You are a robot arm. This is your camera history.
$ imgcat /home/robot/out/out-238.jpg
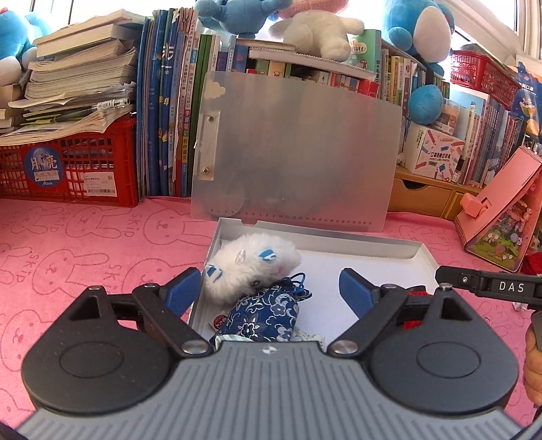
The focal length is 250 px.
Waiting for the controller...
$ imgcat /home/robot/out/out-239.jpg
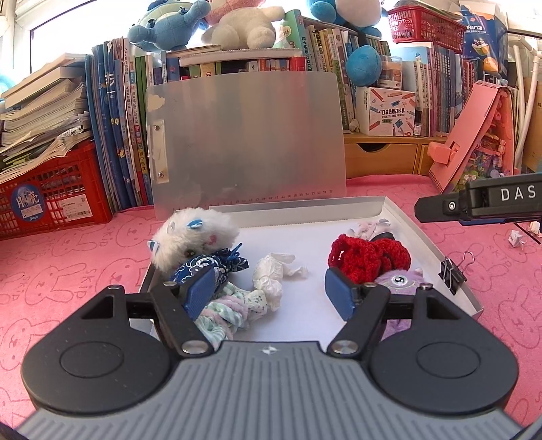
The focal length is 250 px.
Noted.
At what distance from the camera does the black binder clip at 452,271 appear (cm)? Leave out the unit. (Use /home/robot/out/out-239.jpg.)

19.9

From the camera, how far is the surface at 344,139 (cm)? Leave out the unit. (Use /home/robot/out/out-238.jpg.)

36.6

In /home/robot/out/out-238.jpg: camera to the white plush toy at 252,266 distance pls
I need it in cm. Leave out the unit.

20.4

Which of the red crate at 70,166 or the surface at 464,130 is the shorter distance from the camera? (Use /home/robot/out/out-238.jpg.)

red crate at 70,166

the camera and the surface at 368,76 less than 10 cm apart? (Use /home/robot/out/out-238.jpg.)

Nope

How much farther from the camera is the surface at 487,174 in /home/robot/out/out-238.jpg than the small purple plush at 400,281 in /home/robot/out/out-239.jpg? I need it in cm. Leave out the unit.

29.3

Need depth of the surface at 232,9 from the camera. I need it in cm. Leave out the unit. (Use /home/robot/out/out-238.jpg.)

29.1

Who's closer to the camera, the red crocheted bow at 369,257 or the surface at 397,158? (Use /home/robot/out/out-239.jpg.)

red crocheted bow at 369,257

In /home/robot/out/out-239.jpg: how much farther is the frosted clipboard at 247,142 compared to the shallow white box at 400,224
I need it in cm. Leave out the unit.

8.1

